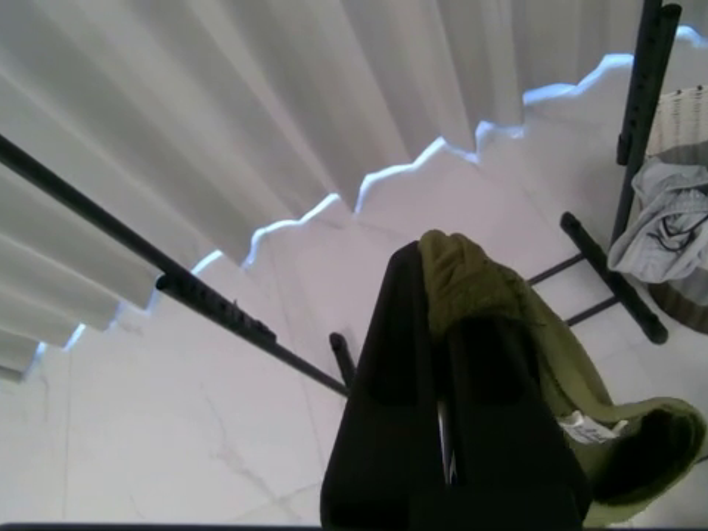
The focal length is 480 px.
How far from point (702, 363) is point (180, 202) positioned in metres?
1.39

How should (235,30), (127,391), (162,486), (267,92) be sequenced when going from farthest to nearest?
1. (127,391)
2. (162,486)
3. (267,92)
4. (235,30)

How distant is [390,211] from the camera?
1513 mm

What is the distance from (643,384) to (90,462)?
1.56 metres

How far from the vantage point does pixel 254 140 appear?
4.405ft

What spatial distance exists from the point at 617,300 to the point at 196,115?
3.773 feet

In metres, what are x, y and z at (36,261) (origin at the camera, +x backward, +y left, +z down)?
(-1.439, 0.925, -0.011)

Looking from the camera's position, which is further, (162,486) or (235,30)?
(162,486)

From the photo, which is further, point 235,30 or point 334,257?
point 334,257

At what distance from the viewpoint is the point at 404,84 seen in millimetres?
1324

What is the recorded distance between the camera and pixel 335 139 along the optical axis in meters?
1.40

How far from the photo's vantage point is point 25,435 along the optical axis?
63.76 inches

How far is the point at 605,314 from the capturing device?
112.8cm

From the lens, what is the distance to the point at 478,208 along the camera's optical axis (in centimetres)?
140.1

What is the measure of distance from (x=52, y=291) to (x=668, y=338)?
1746 mm

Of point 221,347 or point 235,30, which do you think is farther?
point 221,347

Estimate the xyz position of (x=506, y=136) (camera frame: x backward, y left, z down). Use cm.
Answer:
(-148.7, -49.1, -41.2)

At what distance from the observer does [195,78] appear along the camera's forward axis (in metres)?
1.15

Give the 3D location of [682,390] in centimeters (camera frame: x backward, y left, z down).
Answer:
(-99.5, -72.7, 27.6)

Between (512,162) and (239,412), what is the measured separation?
1.10 meters

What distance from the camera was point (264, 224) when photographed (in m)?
1.64

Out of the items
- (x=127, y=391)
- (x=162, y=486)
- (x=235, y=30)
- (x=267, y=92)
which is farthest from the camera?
(x=127, y=391)

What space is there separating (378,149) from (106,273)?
951mm
